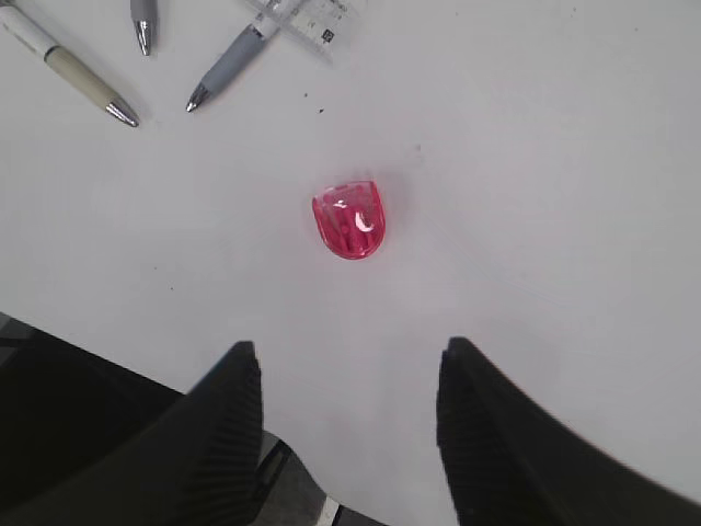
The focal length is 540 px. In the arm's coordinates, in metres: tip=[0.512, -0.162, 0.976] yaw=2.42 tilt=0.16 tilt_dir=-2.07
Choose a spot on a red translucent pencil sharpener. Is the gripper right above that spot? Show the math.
Red translucent pencil sharpener: pixel (348, 213)
Spot straight below the gripper: (352, 204)
Gap right in the picture ≈ -0.002 m
Gap up in the picture ≈ -0.004 m
Picture right, in the arm's axes = (cos(yaw), sin(yaw)) = (cos(2.42), sin(2.42)) = (-0.751, 0.661)
Picture up, in the arm's axes = (-sin(yaw), cos(yaw)) = (-0.661, -0.751)
Move = gap right · picture right + gap up · picture up = -0.002 · (-0.751, 0.661) + (-0.004) · (-0.661, -0.751) = (0.004, 0.002) m
Goal = tip + move = (0.512, -0.162) + (0.004, 0.002) = (0.516, -0.160) m
Distance to move = √(0.004² + 0.002²) = 0.004 m
Lined up (within 0.02 m)? 0.004 < 0.02, so yes
